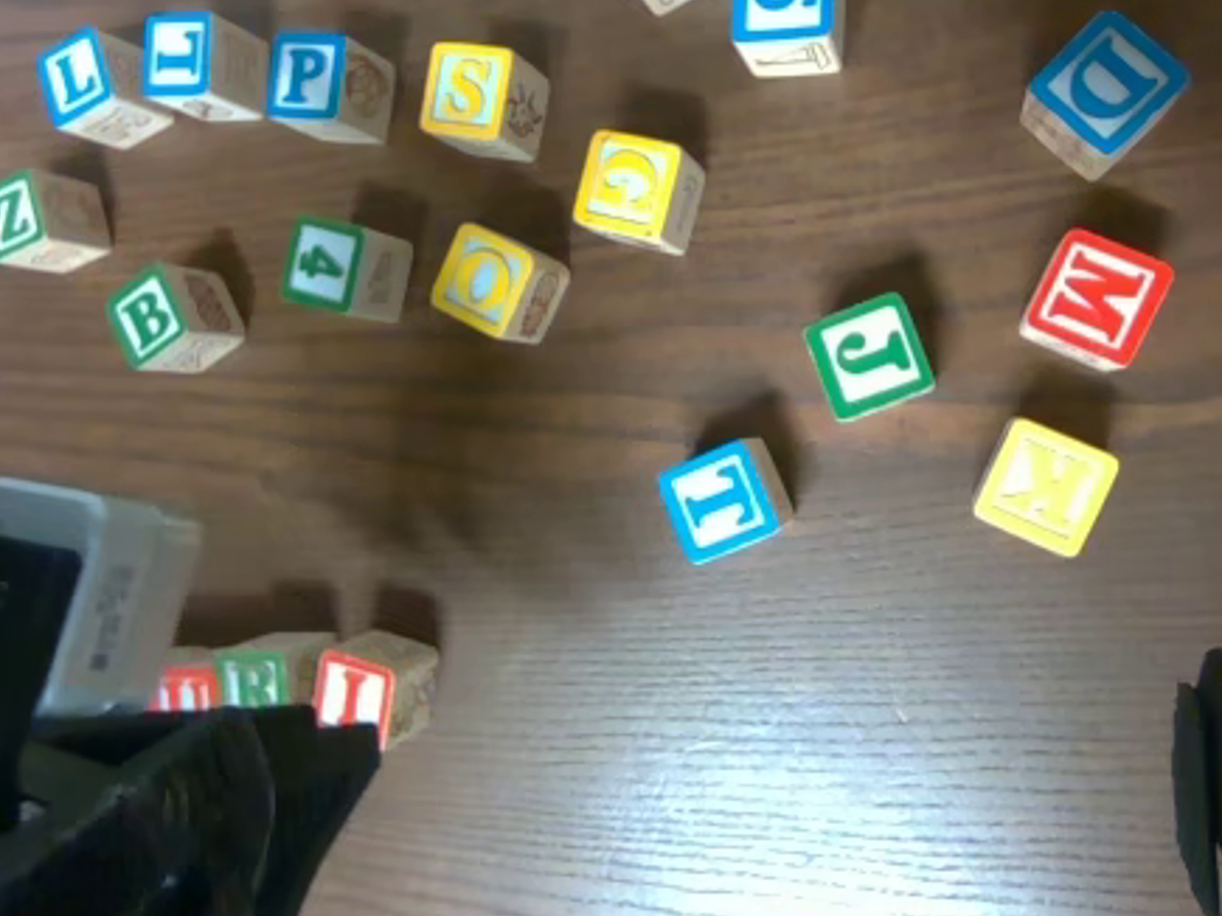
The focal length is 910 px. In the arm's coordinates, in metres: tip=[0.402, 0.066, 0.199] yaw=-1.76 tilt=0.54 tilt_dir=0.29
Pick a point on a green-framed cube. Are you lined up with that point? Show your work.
Green-framed cube: pixel (863, 344)
Spot straight below the gripper: (868, 559)
Error right in the picture ≈ 0.002 m
Error up in the picture ≈ 0.065 m
Picture right, in the arm's axes = (cos(yaw), sin(yaw)) = (cos(-1.76), sin(-1.76)) = (-0.188, -0.982)
Picture up, in the arm's axes = (-sin(yaw), cos(yaw)) = (0.982, -0.188)
Move = error right × picture right + error up × picture up = 0.002 × (-0.188, -0.982) + 0.065 × (0.982, -0.188) = (0.063, -0.014) m
Goal = tip + move = (0.402, 0.066) + (0.063, -0.014) = (0.465, 0.052) m
Distance to move = √(0.063² + (-0.014)²) = 0.065 m
Lined up (within 0.02 m)? 0.065 ≥ 0.02, so no
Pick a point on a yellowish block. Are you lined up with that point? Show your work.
Yellowish block: pixel (501, 282)
Spot straight below the gripper: (868, 559)
Error right in the picture ≈ -0.114 m
Error up in the picture ≈ 0.088 m
Picture right, in the arm's axes = (cos(yaw), sin(yaw)) = (cos(-1.76), sin(-1.76)) = (-0.188, -0.982)
Picture up, in the arm's axes = (-sin(yaw), cos(yaw)) = (0.982, -0.188)
Move = error right × picture right + error up × picture up = -0.114 × (-0.188, -0.982) + 0.088 × (0.982, -0.188) = (0.108, 0.095) m
Goal = tip + move = (0.402, 0.066) + (0.108, 0.095) = (0.510, 0.161) m
Distance to move = √(0.108² + 0.095²) = 0.144 m
Lined up (within 0.02 m)? 0.144 ≥ 0.02, so no
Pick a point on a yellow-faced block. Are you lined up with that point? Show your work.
Yellow-faced block: pixel (1052, 473)
Spot straight below the gripper: (868, 559)
Error right in the picture ≈ 0.053 m
Error up in the picture ≈ 0.028 m
Picture right, in the arm's axes = (cos(yaw), sin(yaw)) = (cos(-1.76), sin(-1.76)) = (-0.188, -0.982)
Picture up, in the arm's axes = (-sin(yaw), cos(yaw)) = (0.982, -0.188)
Move = error right × picture right + error up × picture up = 0.053 × (-0.188, -0.982) + 0.028 × (0.982, -0.188) = (0.018, -0.057) m
Goal = tip + move = (0.402, 0.066) + (0.018, -0.057) = (0.420, 0.009) m
Distance to move = √(0.018² + (-0.057)²) = 0.060 m
Lined up (within 0.02 m)? 0.060 ≥ 0.02, so no
